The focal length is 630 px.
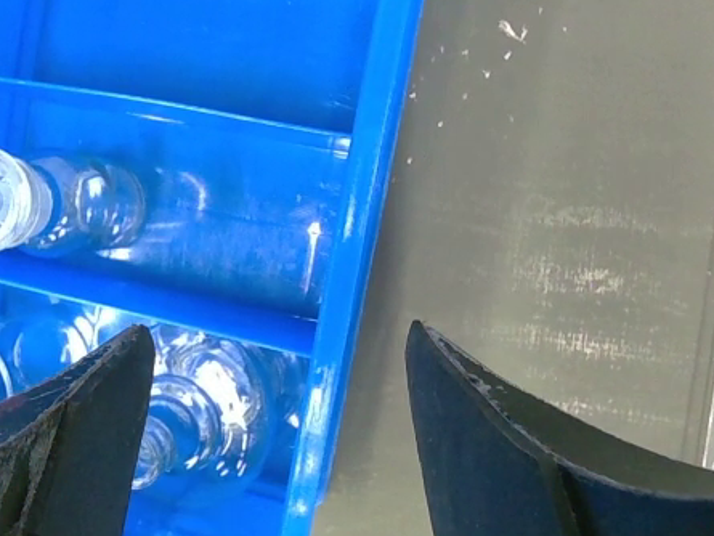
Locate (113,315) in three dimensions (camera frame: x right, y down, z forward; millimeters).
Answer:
(-123, 24, 307)

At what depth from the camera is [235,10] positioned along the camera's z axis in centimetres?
28.8

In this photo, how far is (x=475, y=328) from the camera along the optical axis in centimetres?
28.9

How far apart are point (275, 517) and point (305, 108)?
0.179m

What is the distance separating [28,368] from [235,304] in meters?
0.121

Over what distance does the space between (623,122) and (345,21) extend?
5.04 inches

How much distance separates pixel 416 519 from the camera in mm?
299

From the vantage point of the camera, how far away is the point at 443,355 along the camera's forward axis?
123 mm

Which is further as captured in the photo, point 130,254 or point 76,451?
point 130,254

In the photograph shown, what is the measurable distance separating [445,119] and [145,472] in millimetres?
194

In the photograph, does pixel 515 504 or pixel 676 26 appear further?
pixel 676 26

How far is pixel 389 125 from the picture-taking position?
0.690 ft

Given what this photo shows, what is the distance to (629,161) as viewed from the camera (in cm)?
27.7

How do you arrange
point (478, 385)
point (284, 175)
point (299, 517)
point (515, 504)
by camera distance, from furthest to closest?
1. point (284, 175)
2. point (299, 517)
3. point (478, 385)
4. point (515, 504)

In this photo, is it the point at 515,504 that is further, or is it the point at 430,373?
the point at 430,373

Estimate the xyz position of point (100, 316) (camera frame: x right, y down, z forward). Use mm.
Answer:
(-130, 25, 308)

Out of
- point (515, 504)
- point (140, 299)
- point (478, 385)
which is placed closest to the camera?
point (515, 504)

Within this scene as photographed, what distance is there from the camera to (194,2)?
290mm

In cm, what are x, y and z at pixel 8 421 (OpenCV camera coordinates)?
(-4.9, 2.2, 8.4)

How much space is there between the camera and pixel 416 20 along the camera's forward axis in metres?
0.225

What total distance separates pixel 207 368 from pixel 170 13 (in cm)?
17.0

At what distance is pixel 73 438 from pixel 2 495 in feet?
0.074

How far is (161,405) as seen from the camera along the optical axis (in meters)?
0.241
